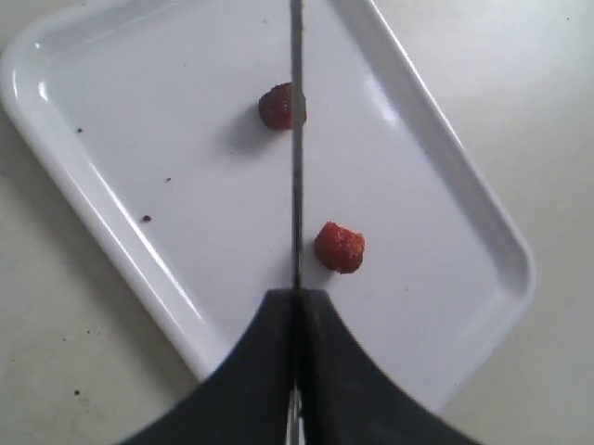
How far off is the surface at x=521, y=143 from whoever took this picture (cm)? I'd estimate 30.4 cm.
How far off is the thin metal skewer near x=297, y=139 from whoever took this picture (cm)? I'd estimate 23.3 cm.
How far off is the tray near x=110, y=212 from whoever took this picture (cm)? I'd estimate 19.8 cm.
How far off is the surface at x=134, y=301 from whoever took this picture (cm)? I'd estimate 20.2 cm.
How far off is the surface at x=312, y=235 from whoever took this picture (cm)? I'd estimate 23.7 cm.
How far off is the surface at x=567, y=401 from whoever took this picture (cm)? I'd estimate 28.5 cm.
